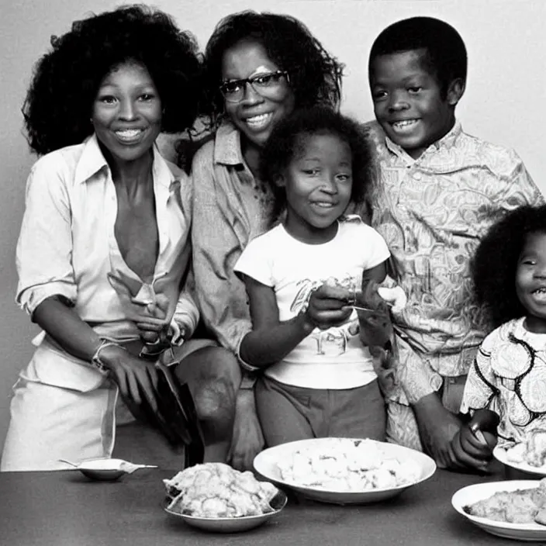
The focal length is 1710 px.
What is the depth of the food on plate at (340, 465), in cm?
258.0
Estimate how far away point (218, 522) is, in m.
2.439
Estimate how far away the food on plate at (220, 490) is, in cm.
248.2
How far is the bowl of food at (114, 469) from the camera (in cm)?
263.9
